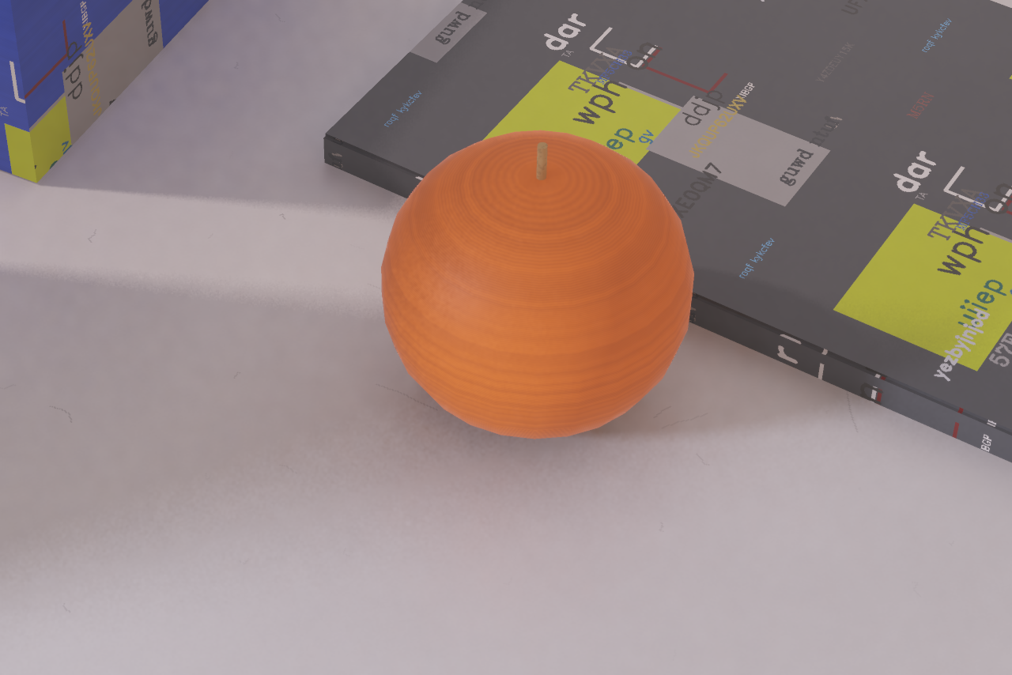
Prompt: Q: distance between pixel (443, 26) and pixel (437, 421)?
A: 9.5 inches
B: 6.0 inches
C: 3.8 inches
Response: B

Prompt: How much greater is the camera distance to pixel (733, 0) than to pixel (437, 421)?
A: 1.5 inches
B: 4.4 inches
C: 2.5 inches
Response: B

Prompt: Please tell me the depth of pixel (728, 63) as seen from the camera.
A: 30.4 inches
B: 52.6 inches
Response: A

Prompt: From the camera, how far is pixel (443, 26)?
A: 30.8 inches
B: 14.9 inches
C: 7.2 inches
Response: A

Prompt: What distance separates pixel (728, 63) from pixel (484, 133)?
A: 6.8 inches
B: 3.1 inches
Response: B

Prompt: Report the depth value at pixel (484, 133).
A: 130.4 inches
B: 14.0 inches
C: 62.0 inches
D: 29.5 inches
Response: D

